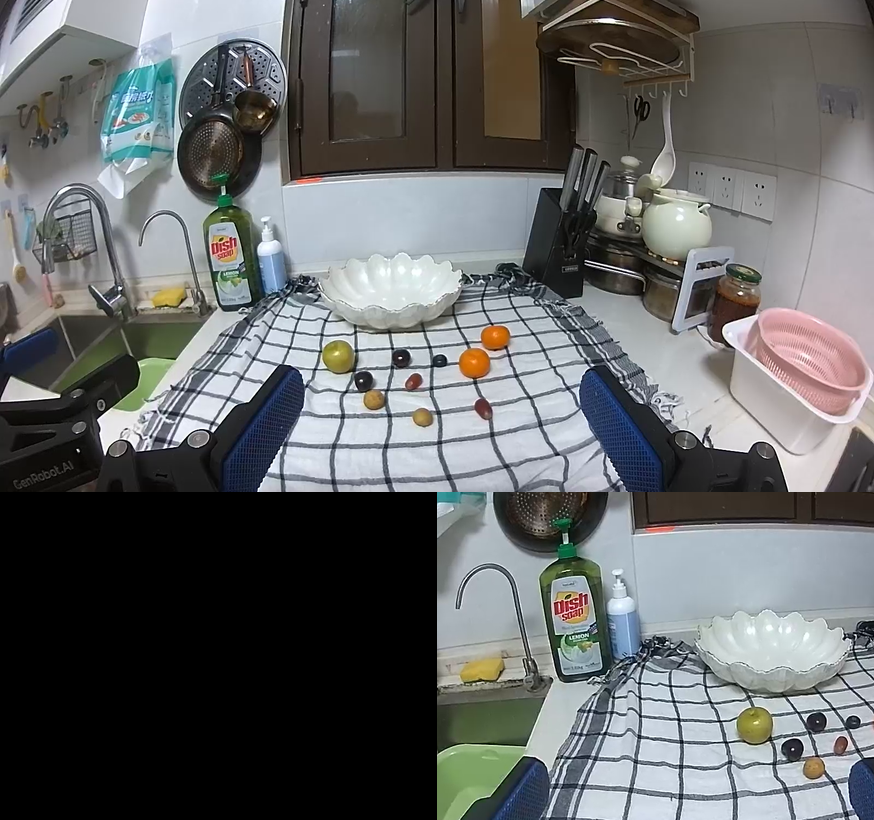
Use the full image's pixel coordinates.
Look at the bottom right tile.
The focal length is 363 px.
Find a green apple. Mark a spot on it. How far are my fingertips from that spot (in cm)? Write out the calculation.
Where the fingertips would meet: at (698, 750), depth ≈ 13.1 cm
Green apple: at (755, 724), depth ≈ 45.3 cm
Ahead = object depth − fingertip depth = 45.3 − 13.1 = 32.2 cm
Right of the fingertips ≈ 7.2 cm
Down from the fingertips ≈ 5.3 cm
Straight-line distance = √(ahead² + right² + down²) = √(32.2² + 7.2² + 5.3²) = 33.4 cm
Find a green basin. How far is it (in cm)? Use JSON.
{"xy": [456, 781], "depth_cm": 61.9}
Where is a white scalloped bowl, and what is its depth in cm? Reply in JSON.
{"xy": [771, 652], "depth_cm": 71.7}
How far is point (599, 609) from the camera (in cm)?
62.7
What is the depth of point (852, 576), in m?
0.785
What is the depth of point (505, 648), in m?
0.719
